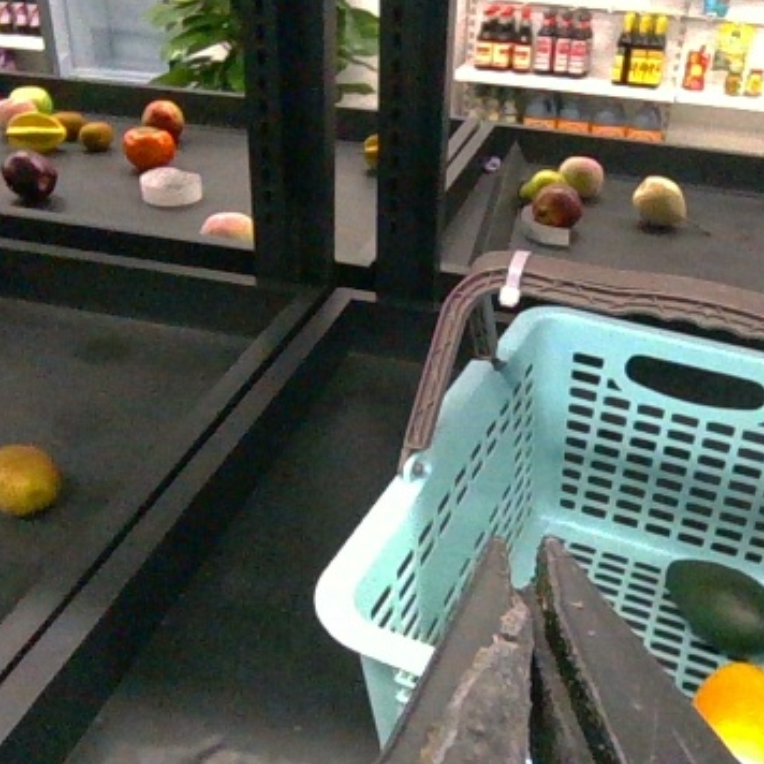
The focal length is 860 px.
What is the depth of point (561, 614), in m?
0.09
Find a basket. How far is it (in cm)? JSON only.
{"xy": [642, 445], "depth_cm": 68.5}
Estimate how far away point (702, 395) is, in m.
0.67
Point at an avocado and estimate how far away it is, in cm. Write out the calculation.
Position in the image: (722, 601)
Edges: (702, 638), (745, 574)
Apparent span = √((745 − 702)² + (638 − 574)²) = 77 px
Physical span ≈ 5.6 cm
Distance = focal length × physical span ÷ apparent span = 860 × 5.6 ÷ 77 = 62.5 cm
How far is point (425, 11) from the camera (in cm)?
83.3
